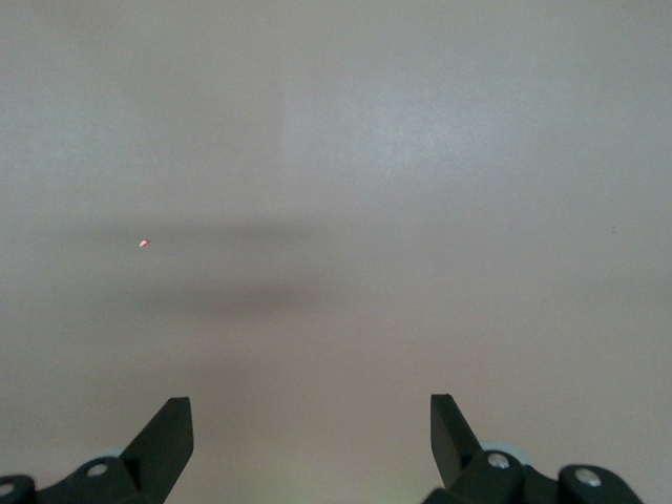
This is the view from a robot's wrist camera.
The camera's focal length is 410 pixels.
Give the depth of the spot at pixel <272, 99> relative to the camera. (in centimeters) 54.0cm.
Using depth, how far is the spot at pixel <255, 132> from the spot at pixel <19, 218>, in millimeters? I'd say 364mm.
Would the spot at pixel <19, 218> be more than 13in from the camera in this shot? Yes
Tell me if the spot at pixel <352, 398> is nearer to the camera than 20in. No
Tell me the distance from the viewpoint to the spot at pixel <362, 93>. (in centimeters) Depth: 53.8cm.
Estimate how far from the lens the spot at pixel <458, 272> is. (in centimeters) The depth is 58.5cm.
